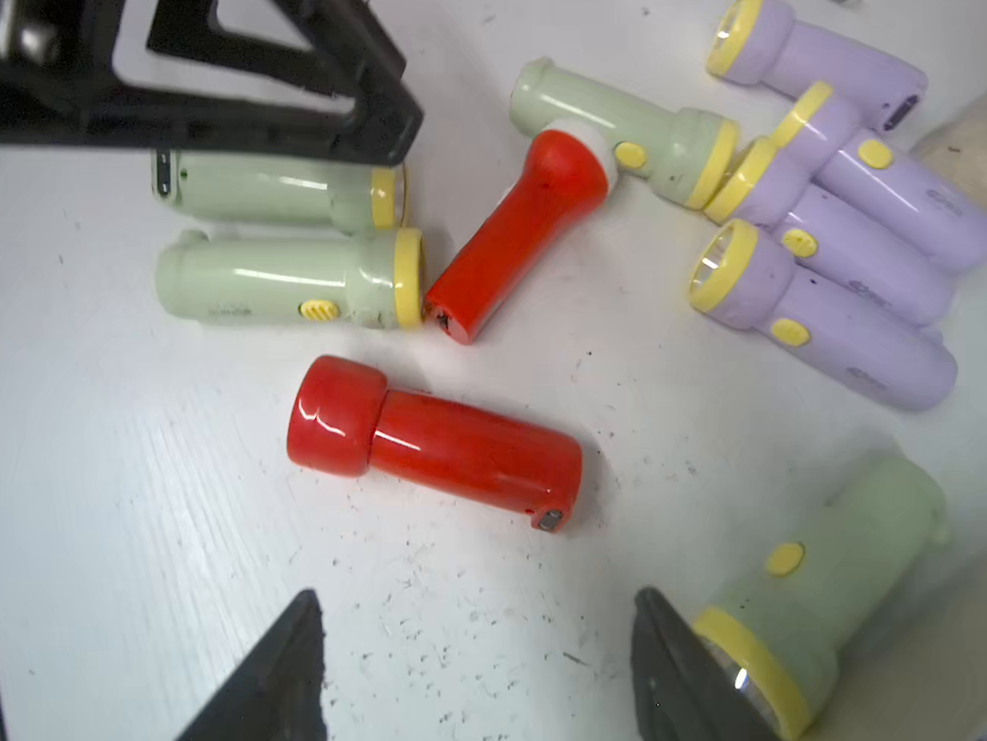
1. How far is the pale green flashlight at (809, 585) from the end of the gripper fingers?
16.9 centimetres
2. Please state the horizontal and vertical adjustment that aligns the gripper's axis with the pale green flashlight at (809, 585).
right by 12.7 centimetres, then down by 8.4 centimetres
